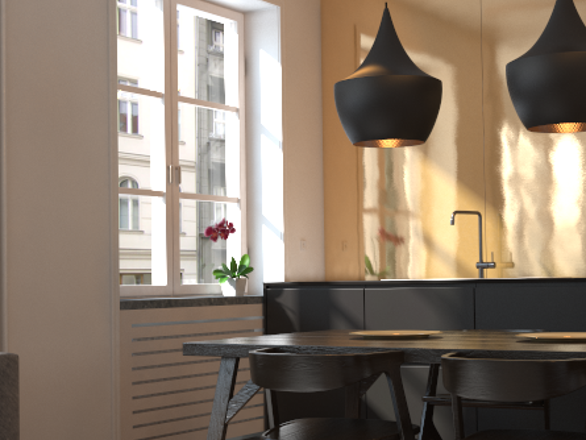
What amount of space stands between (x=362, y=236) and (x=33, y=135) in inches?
98.1

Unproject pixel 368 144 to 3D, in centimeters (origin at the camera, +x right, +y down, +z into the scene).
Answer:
(29, -30, 456)

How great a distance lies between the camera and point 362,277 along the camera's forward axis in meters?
6.98

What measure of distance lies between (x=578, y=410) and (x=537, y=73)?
7.20 ft

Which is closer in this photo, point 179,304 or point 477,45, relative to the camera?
point 179,304

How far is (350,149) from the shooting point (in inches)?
278

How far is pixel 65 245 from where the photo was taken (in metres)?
5.24

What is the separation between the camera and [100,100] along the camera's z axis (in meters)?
5.48

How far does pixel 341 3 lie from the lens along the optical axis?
713 centimetres

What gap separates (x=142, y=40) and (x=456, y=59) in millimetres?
46636

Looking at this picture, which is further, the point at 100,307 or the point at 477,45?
the point at 477,45

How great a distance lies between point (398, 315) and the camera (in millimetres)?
6053

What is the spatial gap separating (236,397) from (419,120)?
1210 millimetres

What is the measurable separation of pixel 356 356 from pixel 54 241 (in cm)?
207

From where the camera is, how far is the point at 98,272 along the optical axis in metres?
5.41

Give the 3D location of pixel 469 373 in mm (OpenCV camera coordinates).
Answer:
(500, 435, 3303)

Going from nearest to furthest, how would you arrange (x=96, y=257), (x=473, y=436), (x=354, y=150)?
(x=473, y=436)
(x=96, y=257)
(x=354, y=150)

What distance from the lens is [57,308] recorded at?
17.0 ft

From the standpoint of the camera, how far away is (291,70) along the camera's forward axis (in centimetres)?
690

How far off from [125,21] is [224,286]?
153 ft

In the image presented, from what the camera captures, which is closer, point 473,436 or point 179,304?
point 473,436

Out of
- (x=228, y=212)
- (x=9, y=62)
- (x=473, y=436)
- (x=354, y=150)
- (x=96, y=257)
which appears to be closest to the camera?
(x=473, y=436)

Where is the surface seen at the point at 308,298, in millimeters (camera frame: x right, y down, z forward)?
(85, 428, 6352)
